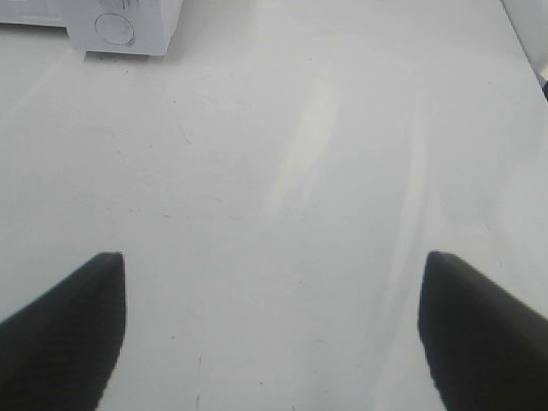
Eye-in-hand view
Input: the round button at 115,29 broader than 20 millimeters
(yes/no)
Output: yes
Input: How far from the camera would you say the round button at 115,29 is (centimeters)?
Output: 48.7 centimeters
